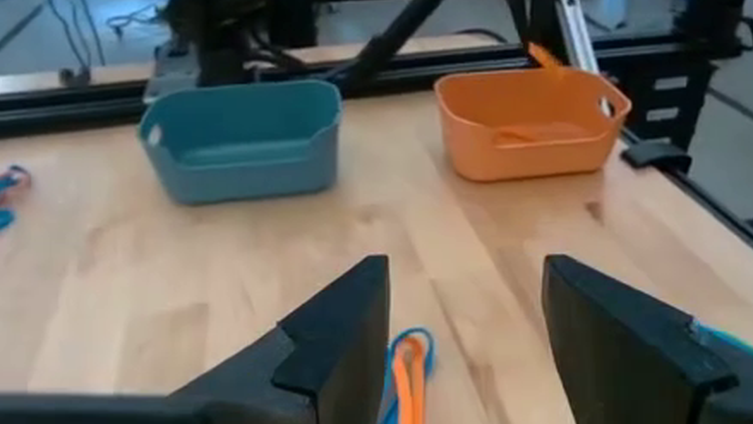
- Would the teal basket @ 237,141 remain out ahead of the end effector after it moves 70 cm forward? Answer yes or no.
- No.
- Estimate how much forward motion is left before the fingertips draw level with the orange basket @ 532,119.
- 42.9 cm.
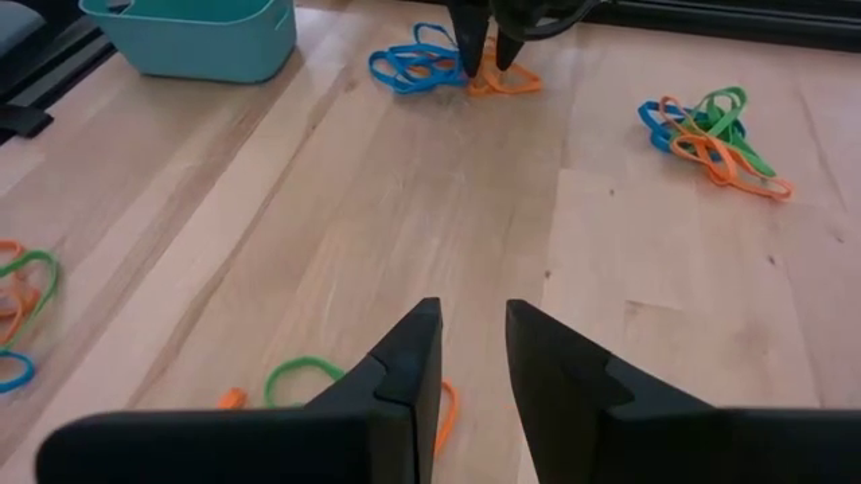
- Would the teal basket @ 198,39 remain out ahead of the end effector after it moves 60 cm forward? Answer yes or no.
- No.
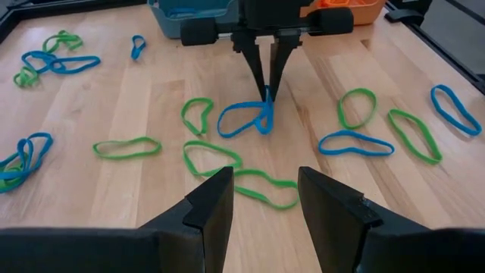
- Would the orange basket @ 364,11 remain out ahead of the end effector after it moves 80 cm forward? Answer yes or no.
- No.
